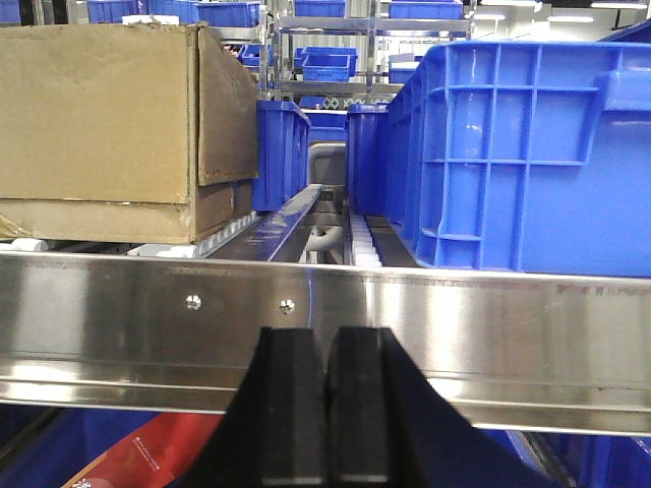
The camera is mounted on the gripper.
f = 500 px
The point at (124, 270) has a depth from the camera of 306 mm.
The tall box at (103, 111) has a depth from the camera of 444 mm.
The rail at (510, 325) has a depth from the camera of 304 mm.
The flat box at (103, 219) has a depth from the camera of 465 mm.
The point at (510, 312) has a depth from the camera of 302 mm.
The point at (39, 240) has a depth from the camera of 472 mm.
